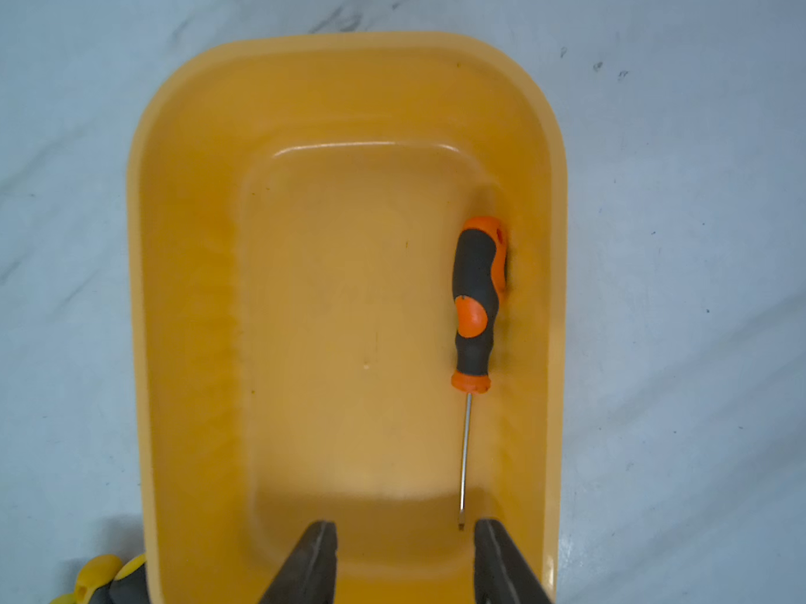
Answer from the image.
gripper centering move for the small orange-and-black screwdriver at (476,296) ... Right 30 mm / up 18 mm
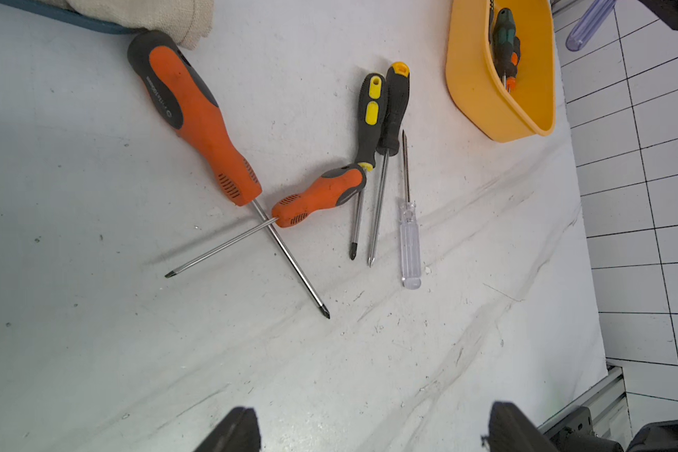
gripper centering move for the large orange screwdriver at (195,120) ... Left 93 mm / up 47 mm
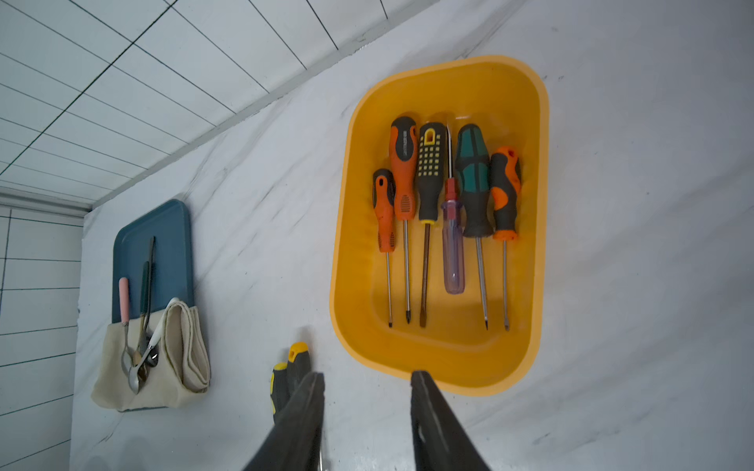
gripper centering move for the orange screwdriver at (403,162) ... Right 34 mm / up 30 mm
